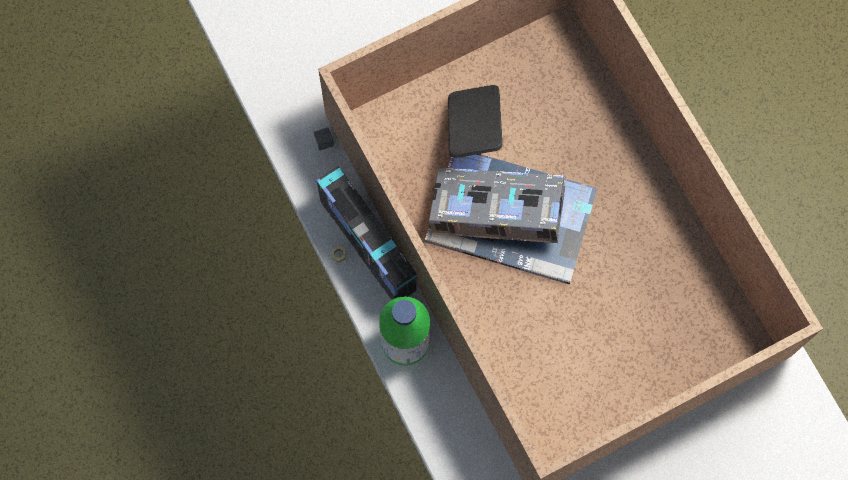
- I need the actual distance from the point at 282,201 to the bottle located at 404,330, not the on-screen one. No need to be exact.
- 1.2 metres
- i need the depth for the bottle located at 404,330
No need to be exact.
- 1.9 metres
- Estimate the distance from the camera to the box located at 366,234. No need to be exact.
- 2.0 metres
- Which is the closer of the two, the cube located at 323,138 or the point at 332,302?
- The cube located at 323,138
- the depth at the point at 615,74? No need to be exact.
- 2.2 metres
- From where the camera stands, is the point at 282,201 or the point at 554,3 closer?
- The point at 554,3
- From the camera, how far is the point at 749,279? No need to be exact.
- 2.1 metres
